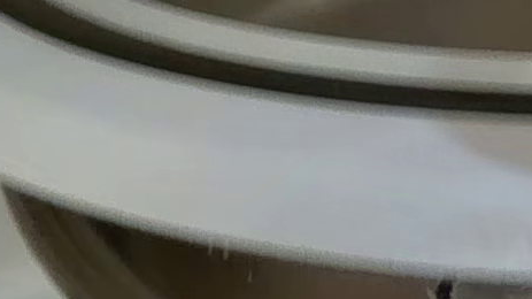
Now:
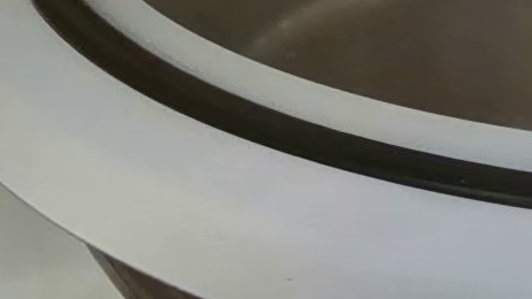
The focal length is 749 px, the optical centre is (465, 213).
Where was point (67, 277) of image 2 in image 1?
[10, 277]
